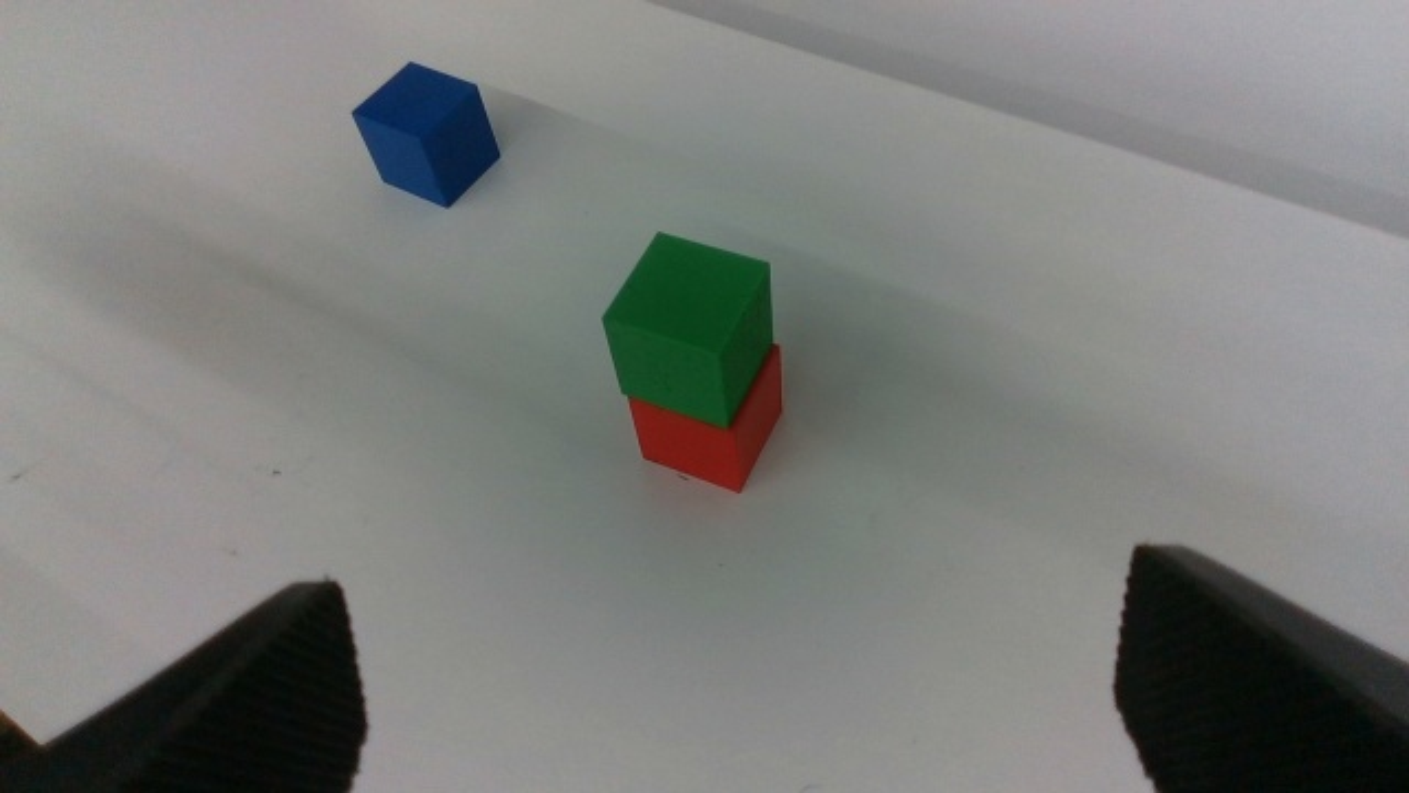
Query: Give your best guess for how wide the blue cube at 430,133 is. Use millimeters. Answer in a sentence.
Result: The real width of the blue cube at 430,133 is roughly 75 millimeters.
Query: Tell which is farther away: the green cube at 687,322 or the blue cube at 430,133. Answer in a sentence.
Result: Between the green cube at 687,322 and the blue cube at 430,133, the object deeper in the scene is the blue cube.
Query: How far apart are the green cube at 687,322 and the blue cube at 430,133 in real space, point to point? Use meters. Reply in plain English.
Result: Straight-line distance, the green cube at 687,322 to the blue cube at 430,133: 0.236 meters.
